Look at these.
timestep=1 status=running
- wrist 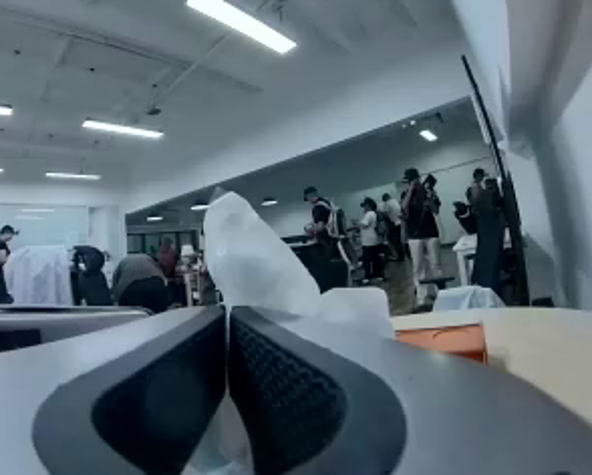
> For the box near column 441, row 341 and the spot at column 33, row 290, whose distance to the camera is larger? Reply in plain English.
Farther: the spot at column 33, row 290
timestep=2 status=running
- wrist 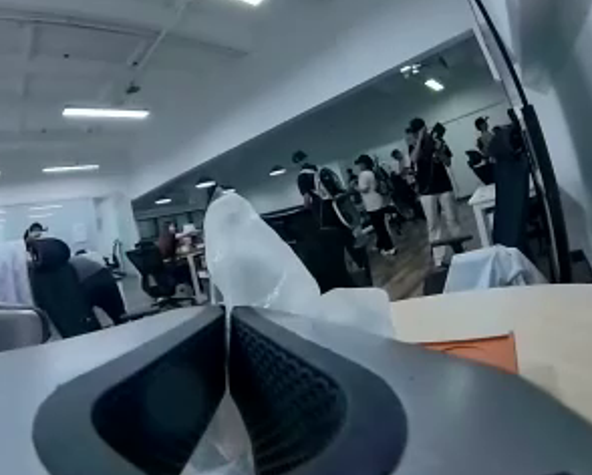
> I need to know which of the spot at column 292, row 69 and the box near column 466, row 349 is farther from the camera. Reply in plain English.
That's the spot at column 292, row 69.
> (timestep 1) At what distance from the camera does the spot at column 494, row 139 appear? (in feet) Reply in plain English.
Its depth is about 3.7 feet.
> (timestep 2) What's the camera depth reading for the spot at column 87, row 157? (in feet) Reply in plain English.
14.6 feet, roughly.
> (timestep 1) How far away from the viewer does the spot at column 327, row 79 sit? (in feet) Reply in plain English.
Its depth is about 11.7 feet.
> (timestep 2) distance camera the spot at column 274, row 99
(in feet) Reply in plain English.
I'd estimate 11.8 feet.
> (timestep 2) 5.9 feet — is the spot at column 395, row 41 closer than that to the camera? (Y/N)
N
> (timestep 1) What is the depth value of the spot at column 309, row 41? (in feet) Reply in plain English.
I'd estimate 10.3 feet.
